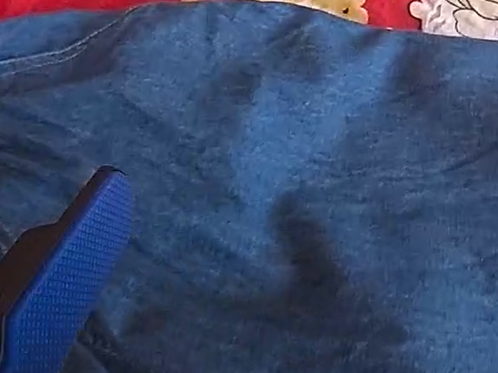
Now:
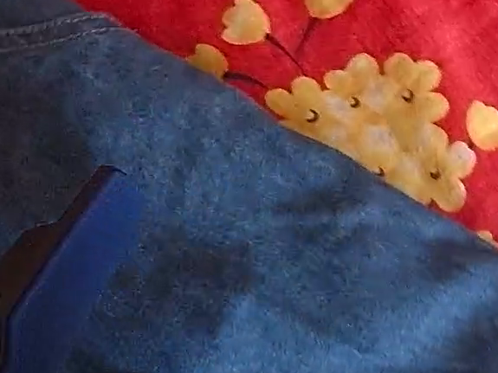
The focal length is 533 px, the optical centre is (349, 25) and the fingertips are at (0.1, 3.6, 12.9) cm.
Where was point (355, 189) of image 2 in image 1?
[306, 16]
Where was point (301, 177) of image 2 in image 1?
[275, 21]
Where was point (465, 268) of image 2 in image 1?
[379, 37]
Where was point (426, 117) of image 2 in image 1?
out of view
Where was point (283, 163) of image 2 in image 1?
[263, 16]
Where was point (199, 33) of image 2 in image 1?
out of view
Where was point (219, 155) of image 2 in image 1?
[229, 23]
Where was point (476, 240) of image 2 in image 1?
[383, 29]
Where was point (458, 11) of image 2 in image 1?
out of view
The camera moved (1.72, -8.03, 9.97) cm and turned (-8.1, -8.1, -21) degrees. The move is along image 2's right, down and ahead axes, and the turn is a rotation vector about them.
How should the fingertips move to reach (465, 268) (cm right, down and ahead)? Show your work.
Match in image 1: (379, 37)
Lens distortion: too large to triangulate
Depth by eye ≈ 12.3 cm
Right of the camera ≈ 3.0 cm
Down from the camera ≈ 6.2 cm
Offset = (right, down, depth) - fingertips = (3.0, 6.2, 12.3) - (0.1, 3.6, 12.9) = (2.9, 2.6, -0.6) cm
Between the fingers? no
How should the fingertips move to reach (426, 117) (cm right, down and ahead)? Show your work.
Match in image 1: out of view, so can't triangulate
Depth by eye ≈ 15.7 cm
Right of the camera = (x - centre x) · depth / focal length = (426 - 349) · 15.7 / 533 = 2.3 cm
Down from the camera = (y - centre y) · depth / focal length = (117 - 25) · 15.7 / 533 = 2.7 cm
Offset = (right, down, depth) - fingertips = (2.3, 2.7, 15.7) - (0.1, 3.6, 12.9) = (2.2, -0.9, 2.8) cm
Between the fingers? no
